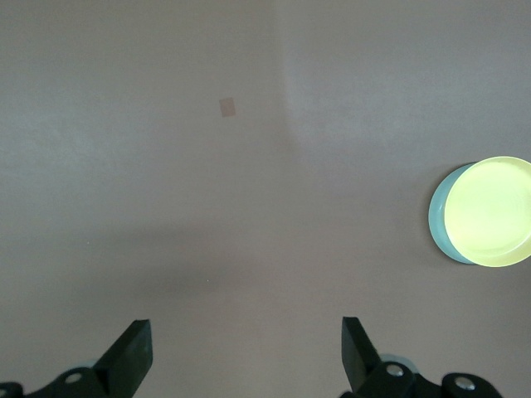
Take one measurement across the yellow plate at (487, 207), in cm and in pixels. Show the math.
True span: about 18.0 cm
Edges: (487, 159), (487, 265)
Span in the image = 265 - 159 = 106 px
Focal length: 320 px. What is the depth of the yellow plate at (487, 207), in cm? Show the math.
Depth = focal length * true span / span in the image = 320 * 18.0 / 106 = 54.3 cm
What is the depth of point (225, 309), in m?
0.579
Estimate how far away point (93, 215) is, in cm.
56.0
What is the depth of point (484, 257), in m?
0.546
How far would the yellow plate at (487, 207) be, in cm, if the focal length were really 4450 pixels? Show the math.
Depth = focal length * true span / span in the image = 4450 * 18.0 / 106 = 755.7 cm
